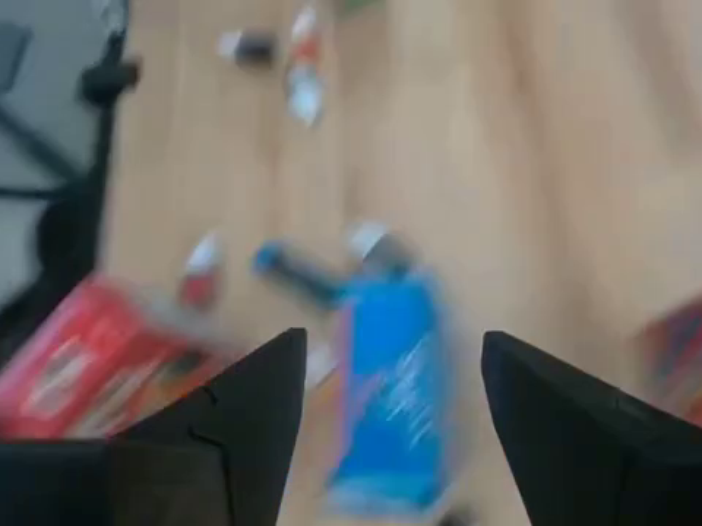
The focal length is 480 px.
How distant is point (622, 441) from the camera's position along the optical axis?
0.191 feet

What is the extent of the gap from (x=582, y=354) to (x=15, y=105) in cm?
52.2

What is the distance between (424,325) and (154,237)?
263 mm

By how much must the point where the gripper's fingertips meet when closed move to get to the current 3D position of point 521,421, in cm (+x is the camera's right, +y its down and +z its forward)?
(1.8, 1.0, -2.4)

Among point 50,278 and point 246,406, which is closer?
point 246,406

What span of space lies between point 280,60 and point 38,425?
30.7cm

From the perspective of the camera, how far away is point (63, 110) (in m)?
0.433

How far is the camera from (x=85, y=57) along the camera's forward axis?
0.441 meters

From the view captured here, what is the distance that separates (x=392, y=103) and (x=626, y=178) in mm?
164

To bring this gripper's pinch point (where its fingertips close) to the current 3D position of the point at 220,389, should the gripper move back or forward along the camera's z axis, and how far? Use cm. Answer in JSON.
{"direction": "back", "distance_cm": 3.5}

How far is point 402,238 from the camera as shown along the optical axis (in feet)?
1.013

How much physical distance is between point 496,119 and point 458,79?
0.142 feet

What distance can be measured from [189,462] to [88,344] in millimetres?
169

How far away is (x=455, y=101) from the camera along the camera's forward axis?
1.091 ft

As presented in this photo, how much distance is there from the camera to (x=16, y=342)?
0.296m

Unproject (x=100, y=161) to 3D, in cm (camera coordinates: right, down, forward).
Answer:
(-20.8, -8.4, 39.5)

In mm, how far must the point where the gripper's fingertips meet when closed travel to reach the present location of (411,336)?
55

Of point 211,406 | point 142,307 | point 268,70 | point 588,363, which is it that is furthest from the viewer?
point 268,70

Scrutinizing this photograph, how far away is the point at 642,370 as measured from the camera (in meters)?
0.251

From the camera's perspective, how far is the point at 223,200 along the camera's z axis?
354 millimetres

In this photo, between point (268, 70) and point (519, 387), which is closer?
point (519, 387)

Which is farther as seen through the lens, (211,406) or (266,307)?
(266,307)

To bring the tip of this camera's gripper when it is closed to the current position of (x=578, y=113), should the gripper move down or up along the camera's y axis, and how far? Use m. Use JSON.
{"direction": "up", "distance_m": 0.117}

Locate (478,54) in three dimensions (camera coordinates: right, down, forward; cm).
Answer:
(9.3, -15.0, 34.0)

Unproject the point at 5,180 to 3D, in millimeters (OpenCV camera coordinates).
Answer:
(-304, -73, 419)

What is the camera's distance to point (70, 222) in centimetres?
38.1

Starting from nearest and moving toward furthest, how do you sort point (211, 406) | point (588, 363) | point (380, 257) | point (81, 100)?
point (211, 406), point (588, 363), point (380, 257), point (81, 100)
